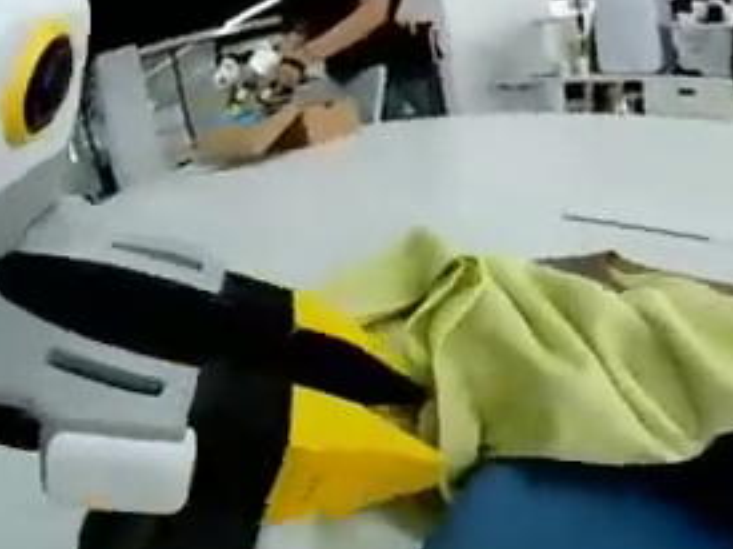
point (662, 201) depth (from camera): 43.5 cm
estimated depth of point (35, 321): 11.1 cm
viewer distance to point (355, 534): 17.4 cm
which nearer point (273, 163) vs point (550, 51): Point (273, 163)
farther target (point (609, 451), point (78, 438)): Point (609, 451)
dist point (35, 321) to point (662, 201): 46.4 cm
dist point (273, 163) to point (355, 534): 100.0 cm
